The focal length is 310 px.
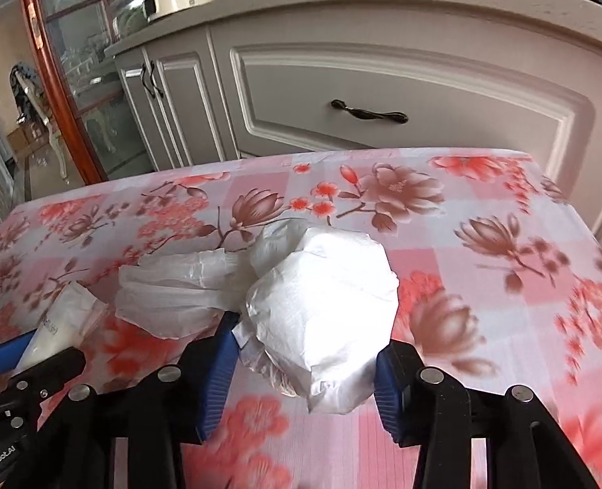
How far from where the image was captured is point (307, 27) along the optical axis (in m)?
0.388

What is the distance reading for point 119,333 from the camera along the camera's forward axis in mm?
188

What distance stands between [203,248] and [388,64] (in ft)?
1.095

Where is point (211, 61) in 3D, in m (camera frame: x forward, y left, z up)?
(0.586, 0.197, 0.404)

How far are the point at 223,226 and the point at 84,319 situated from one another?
13.8cm

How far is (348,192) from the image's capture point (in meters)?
0.268

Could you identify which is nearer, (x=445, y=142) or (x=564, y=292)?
(x=564, y=292)

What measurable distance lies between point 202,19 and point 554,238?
0.667m

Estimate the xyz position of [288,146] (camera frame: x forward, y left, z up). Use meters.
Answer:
(0.599, 0.025, 0.194)

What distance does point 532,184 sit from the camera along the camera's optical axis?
24.9 centimetres

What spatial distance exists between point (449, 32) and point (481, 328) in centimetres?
31.9

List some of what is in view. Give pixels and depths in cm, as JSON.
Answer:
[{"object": "crumpled white plastic bag", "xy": [323, 305], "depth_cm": 9.0}]

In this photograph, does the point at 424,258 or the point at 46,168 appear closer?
the point at 424,258

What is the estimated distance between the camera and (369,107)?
0.423 meters

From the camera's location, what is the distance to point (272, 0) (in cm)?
36.5

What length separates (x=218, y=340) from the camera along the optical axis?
0.302ft

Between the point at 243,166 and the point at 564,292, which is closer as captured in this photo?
the point at 564,292

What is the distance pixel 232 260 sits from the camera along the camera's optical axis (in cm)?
12.5
